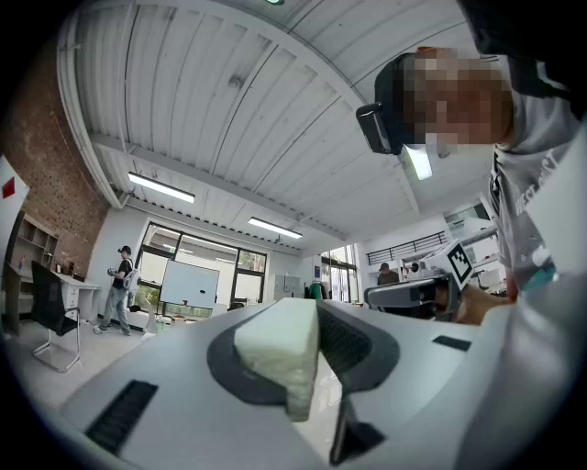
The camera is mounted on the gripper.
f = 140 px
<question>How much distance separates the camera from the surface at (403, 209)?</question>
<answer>265.6 centimetres</answer>
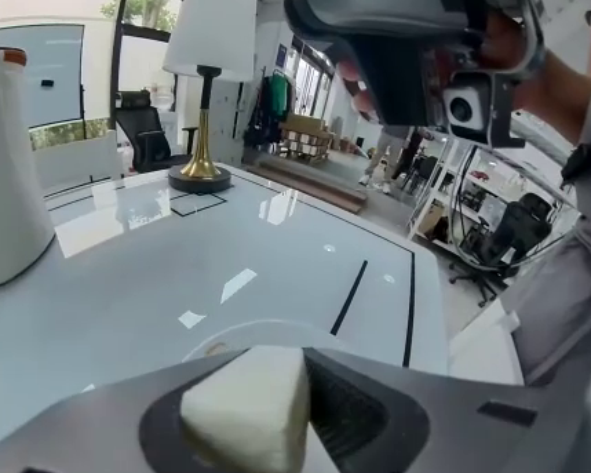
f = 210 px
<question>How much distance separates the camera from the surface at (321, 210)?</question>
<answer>42.8 centimetres</answer>
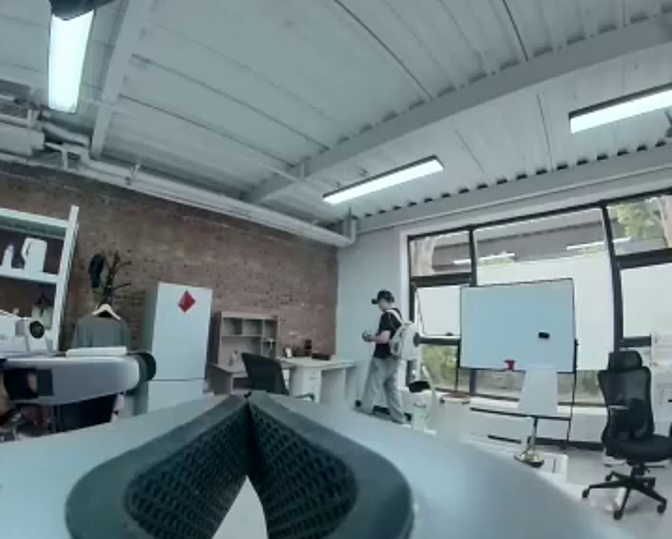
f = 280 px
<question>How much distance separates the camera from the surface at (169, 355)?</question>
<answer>211.2 centimetres</answer>
